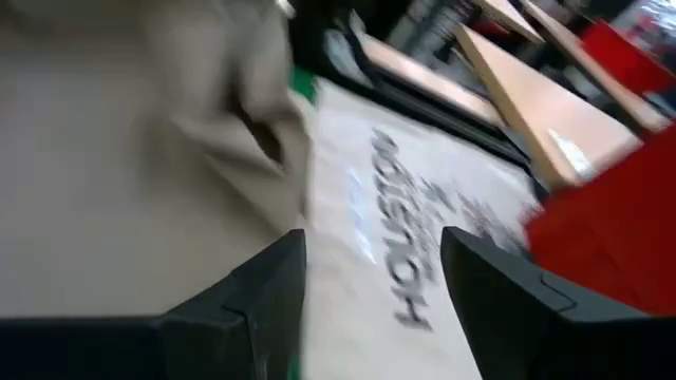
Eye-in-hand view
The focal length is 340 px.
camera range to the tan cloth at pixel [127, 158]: 20.9cm
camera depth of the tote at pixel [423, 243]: 30.3cm
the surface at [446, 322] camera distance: 26.1cm
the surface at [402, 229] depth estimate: 30.1cm
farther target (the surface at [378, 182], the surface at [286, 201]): the surface at [378, 182]
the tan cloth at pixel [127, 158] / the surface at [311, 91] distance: 20.1cm
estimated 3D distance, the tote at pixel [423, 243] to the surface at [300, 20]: 26.1cm
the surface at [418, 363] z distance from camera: 22.7cm
